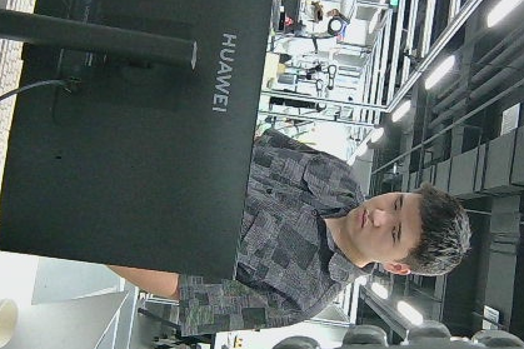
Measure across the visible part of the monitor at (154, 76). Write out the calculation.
Physical size ≈ 32.2 cm
Edge pixels: (23, 57), (259, 91)
Size in the image = √((259 − 23)² + (91 − 57)²) = 238 px
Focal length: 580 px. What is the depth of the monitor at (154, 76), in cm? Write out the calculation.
Depth = focal length × physical size / size in the image = 580 × 32.2 / 238 = 78.5 cm
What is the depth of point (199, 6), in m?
0.782
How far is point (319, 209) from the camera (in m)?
1.192
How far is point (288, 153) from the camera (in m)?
1.252
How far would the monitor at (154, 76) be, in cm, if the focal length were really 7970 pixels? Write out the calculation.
Depth = focal length × physical size / size in the image = 7970 × 32.2 / 238 = 1078.3 cm
